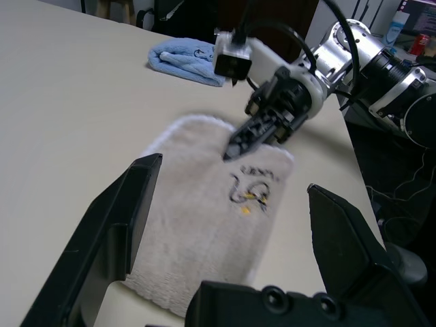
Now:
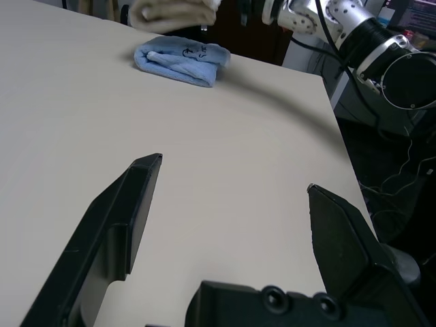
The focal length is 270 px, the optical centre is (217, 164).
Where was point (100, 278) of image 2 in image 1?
on the gripper
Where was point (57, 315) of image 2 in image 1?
on the gripper
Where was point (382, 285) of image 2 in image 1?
on the gripper
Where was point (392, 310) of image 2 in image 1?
on the gripper
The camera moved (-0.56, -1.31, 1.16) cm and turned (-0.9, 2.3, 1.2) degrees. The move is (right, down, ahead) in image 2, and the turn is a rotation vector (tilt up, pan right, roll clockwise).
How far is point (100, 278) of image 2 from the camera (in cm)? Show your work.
Same point in image 1: it moves with the camera, so can't triangulate
Depth by eye ~ 7.2 cm
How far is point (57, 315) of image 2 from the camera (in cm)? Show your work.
Same point in image 1: it moves with the camera, so can't triangulate
Depth by eye ~ 5.3 cm
